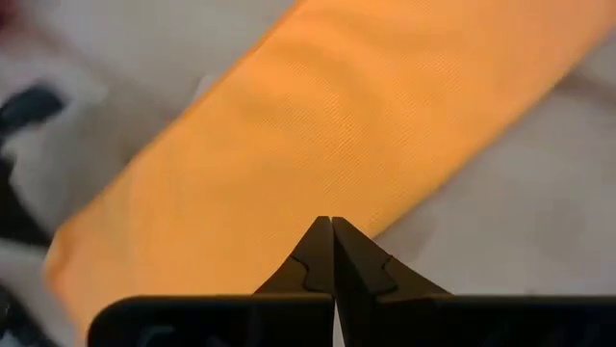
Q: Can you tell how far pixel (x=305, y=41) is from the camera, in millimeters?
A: 205
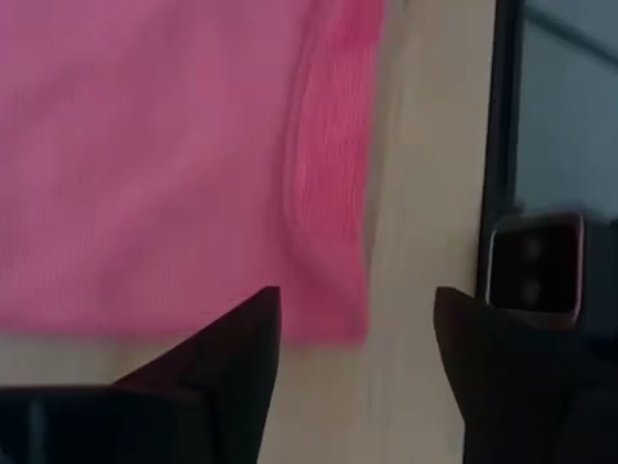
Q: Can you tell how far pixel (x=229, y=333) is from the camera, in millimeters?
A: 75
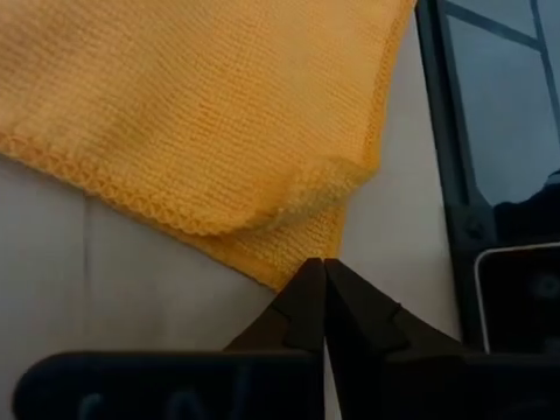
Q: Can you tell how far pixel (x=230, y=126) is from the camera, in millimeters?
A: 108
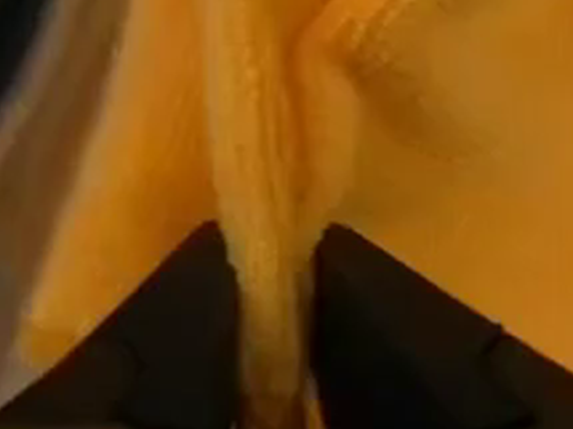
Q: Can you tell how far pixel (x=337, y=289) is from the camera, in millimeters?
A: 91
